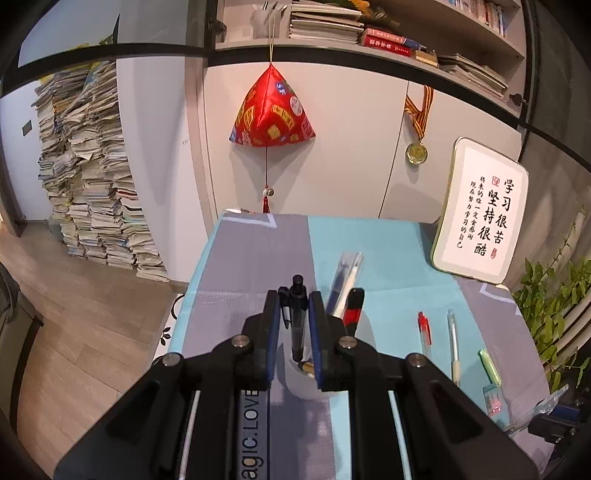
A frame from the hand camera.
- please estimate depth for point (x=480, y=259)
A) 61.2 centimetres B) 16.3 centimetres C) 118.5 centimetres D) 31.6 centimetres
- D
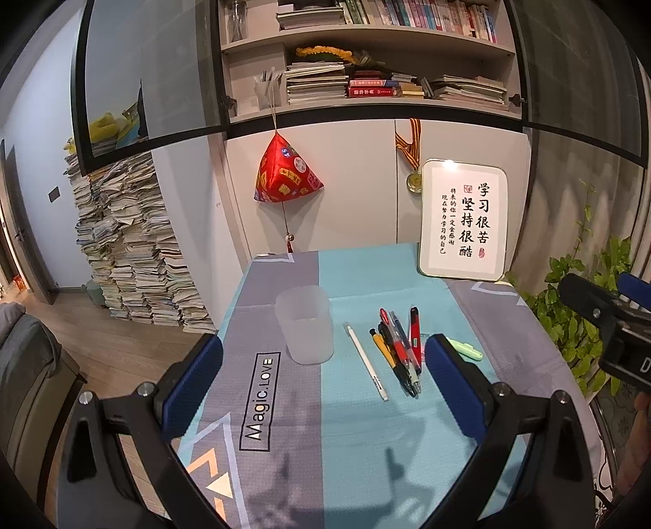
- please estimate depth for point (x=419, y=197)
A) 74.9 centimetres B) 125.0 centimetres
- A
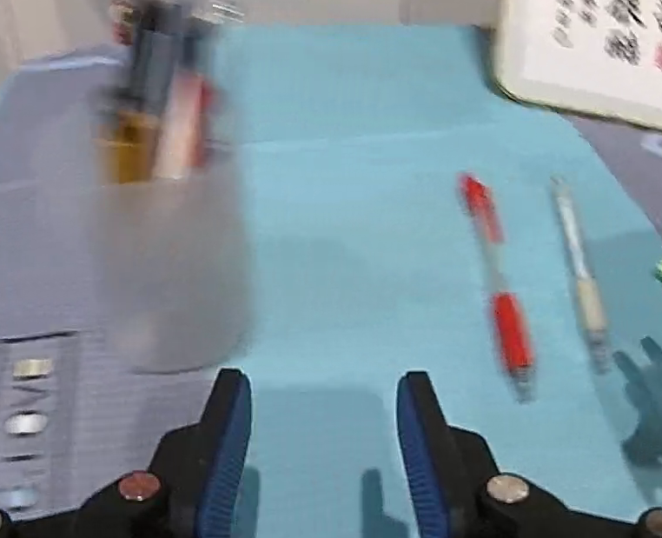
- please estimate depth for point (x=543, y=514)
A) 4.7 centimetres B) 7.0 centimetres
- B
